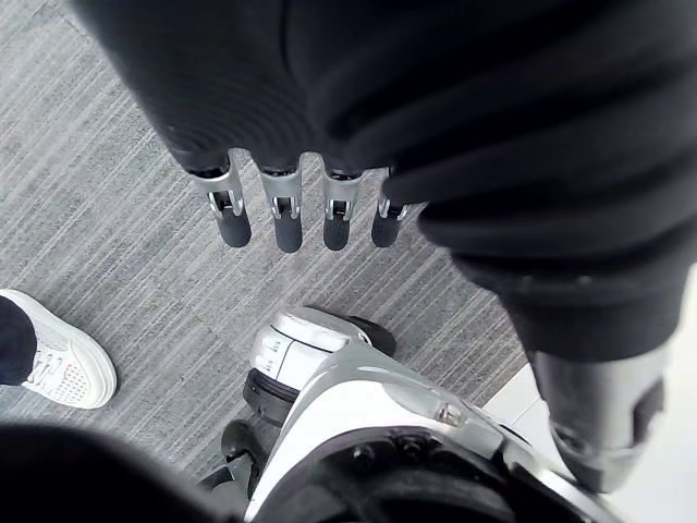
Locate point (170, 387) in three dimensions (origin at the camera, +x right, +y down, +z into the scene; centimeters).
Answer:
(-30.0, 18.4, 52.8)

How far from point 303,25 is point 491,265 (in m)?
0.055

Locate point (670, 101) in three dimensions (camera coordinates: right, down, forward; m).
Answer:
(0.046, -0.025, 0.048)

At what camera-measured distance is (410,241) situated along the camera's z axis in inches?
19.70

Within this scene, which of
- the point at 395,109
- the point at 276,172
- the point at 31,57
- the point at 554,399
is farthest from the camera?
the point at 31,57

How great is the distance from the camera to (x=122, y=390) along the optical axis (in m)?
0.529

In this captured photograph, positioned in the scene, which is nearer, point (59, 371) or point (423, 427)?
point (423, 427)

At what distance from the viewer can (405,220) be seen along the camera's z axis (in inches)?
19.62

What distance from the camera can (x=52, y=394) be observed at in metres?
0.504

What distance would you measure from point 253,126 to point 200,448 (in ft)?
1.995

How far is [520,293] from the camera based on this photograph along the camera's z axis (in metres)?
0.068

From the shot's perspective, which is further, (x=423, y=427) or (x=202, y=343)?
(x=202, y=343)

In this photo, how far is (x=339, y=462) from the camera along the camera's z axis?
0.215ft

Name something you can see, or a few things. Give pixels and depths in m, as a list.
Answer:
- floor [120, 272]: 0.510 m

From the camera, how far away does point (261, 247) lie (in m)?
0.506

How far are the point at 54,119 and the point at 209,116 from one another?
2.007 feet

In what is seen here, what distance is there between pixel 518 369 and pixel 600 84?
542 mm

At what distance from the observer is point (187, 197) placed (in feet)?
1.635
